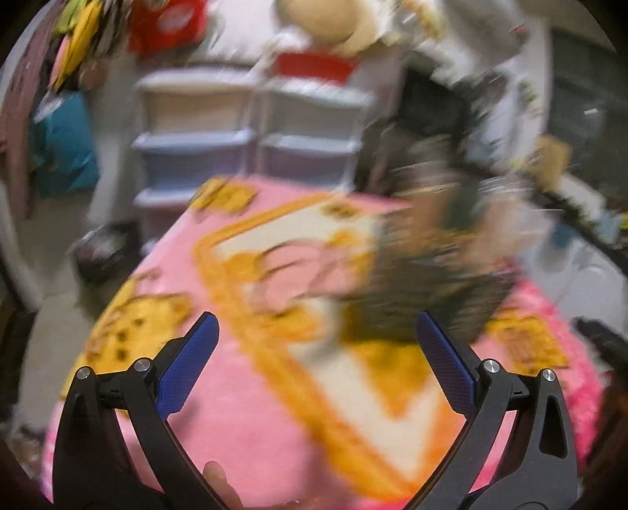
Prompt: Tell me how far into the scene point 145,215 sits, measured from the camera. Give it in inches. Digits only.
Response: 23.4

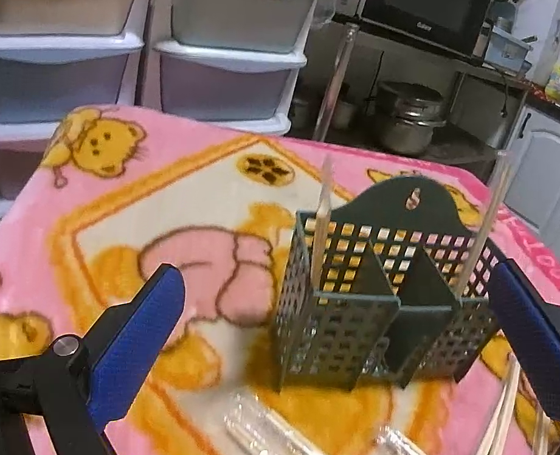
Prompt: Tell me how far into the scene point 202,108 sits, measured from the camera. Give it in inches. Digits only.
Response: 29.3

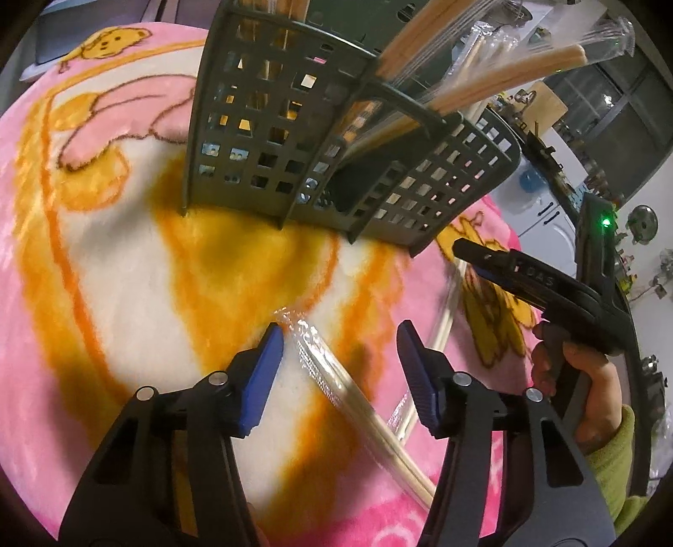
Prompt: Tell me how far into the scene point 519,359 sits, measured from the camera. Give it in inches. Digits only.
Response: 8.6

